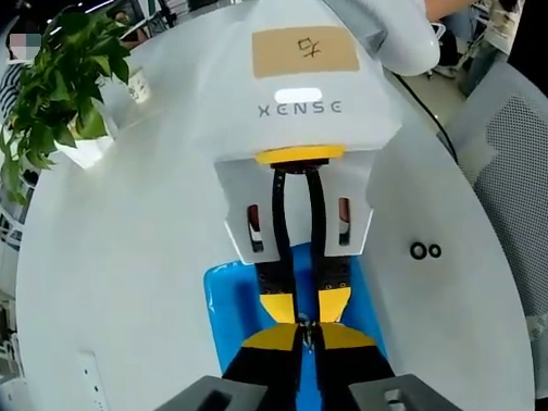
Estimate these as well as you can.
**Question:** What is the depth value of the point at column 203, row 163? Tell me briefly.
**Answer:** 308 mm or so.

**Question:** How far does the point at column 308, row 285 lie from the point of view of this shot? Tell me briefly.
**Answer:** 202 mm from the camera.

**Question:** Who's closer to the camera, the point at column 434, row 101 or the point at column 233, row 222? Answer in a sentence.
**Answer:** The nearer one is the point at column 233, row 222.

**Question:** What's the straight distance from the point at column 233, row 222 over to the point at column 203, row 163? Tell me briefly.
**Answer:** Roughly 208 mm.

**Question:** Let me know how far beyond the point at column 204, row 187 the point at column 153, row 97 sits along the viewing direction. Tell me briefly.
**Answer:** Around 180 mm, I think.

**Question:** Distance of the point at column 254, row 188 from the lens? Answer in a sentence.
**Answer:** I'd estimate 121 mm.

